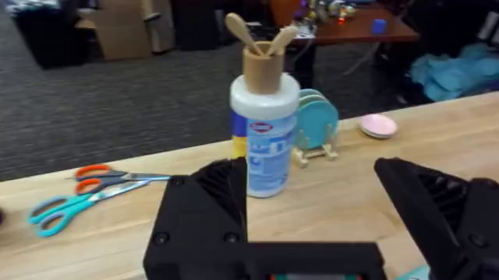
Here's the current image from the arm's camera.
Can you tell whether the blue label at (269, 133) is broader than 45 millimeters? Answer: Yes.
